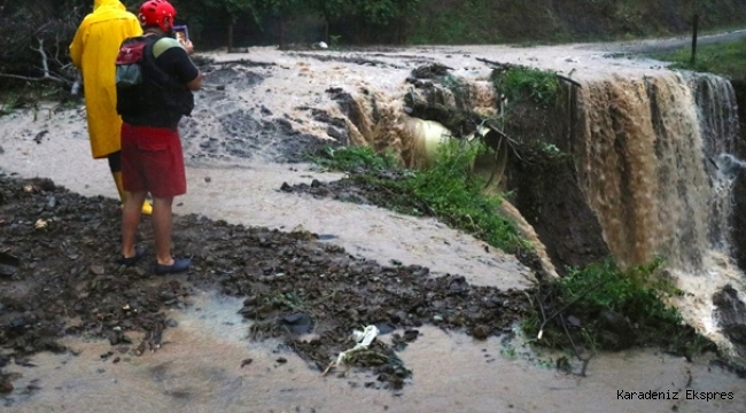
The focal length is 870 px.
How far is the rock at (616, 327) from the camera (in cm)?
459.4
